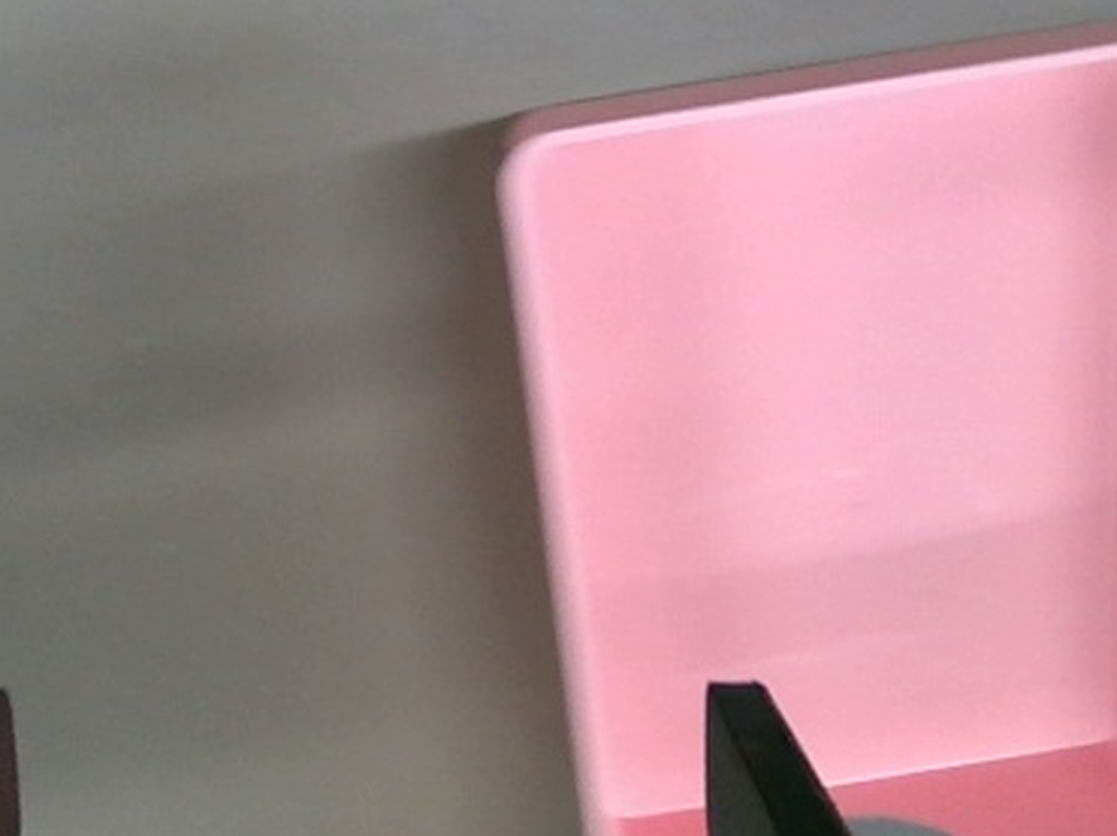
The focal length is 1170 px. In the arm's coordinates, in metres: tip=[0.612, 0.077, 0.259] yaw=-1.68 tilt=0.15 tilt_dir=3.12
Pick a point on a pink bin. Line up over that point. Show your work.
Pink bin: pixel (952, 366)
Spot straight below the gripper: (390, 254)
Gap right in the picture ≈ 0.209 m
Gap up in the picture ≈ -0.047 m
Picture right, in the arm's axes = (cos(yaw), sin(yaw)) = (cos(-1.68), sin(-1.68)) = (-0.109, -0.994)
Picture up, in the arm's axes = (-sin(yaw), cos(yaw)) = (0.994, -0.109)
Move = gap right × picture right + gap up × picture up = 0.209 × (-0.109, -0.994) + (-0.047) × (0.994, -0.109) = (-0.069, -0.203) m
Goal = tip + move = (0.612, 0.077) + (-0.069, -0.203) = (0.543, -0.126) m
Length of the move = √((-0.069)² + (-0.203)²) = 0.214 m
Lined up before the move (within 0.02 m)? 0.214 ≥ 0.02, so no
